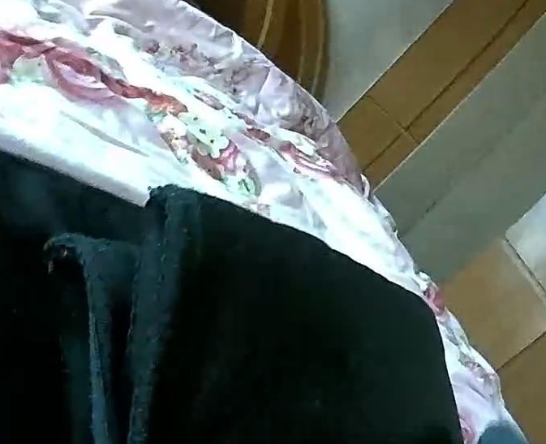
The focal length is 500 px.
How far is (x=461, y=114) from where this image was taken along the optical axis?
156.8 centimetres

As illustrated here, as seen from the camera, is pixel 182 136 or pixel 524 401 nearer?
pixel 182 136

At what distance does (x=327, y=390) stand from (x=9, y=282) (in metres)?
0.103

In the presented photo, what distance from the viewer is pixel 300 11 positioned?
1.953 metres

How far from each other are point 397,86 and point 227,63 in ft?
5.595

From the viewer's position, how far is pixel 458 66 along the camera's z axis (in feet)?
6.697

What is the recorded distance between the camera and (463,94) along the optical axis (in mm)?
1978

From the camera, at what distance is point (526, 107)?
62.29 inches

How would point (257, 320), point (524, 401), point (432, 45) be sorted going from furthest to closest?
point (432, 45), point (524, 401), point (257, 320)

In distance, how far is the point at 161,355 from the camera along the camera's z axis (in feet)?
0.372

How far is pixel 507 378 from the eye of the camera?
143.3 cm

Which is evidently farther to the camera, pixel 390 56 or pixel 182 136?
pixel 390 56

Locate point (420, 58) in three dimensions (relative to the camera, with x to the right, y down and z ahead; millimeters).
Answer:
(722, -780, 2198)

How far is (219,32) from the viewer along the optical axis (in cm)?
71.7

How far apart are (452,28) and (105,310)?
7.911 ft

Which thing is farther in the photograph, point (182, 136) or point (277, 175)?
point (277, 175)

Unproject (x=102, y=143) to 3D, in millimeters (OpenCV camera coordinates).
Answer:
(-106, -53, 306)

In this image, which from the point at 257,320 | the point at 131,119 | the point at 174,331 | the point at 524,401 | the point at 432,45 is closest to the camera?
the point at 174,331

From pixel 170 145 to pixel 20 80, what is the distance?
13.6 cm

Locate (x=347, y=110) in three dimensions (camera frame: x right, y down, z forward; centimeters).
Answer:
(37.9, -54.3, 238.6)

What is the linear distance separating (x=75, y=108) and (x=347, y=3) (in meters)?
1.987

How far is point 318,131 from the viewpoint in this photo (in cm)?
85.2

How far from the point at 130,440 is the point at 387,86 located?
2357mm
